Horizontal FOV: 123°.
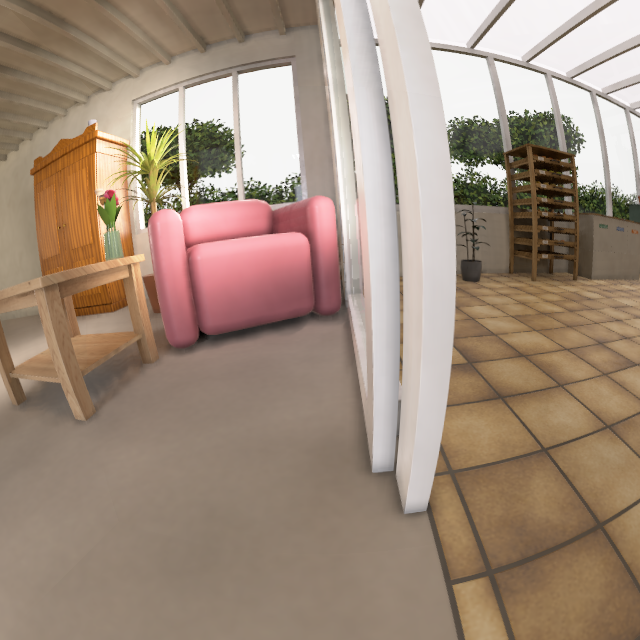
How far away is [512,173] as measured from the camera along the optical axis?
231.9 centimetres

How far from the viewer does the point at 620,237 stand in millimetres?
1947

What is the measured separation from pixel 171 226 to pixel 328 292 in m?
0.819

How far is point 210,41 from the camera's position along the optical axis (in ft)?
6.409

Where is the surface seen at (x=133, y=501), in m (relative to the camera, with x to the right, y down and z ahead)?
(-0.374, 0.364, 0.438)

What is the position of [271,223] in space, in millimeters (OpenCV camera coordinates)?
(-315, -627, 1850)

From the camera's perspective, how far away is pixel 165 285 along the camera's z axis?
1139 millimetres

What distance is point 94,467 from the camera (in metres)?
0.513

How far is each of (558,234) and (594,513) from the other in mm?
3255

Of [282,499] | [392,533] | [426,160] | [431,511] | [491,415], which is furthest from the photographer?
[491,415]

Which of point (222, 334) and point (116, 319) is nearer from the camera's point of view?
point (222, 334)

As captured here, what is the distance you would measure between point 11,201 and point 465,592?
580.0 centimetres

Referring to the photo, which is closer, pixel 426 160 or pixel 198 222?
pixel 426 160

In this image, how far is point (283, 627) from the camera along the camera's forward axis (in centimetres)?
23.6

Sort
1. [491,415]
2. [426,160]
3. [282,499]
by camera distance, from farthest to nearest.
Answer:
[491,415] → [282,499] → [426,160]

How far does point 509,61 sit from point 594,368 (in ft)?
11.216

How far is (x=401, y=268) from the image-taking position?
2643 mm

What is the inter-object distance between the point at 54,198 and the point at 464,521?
373.4 centimetres

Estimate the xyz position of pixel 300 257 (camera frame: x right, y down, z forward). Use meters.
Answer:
(-0.093, -0.297, 1.392)

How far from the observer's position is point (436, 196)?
0.277 m

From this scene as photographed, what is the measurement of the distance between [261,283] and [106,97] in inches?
134.24

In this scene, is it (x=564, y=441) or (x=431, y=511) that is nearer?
(x=431, y=511)

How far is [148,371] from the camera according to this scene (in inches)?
41.34
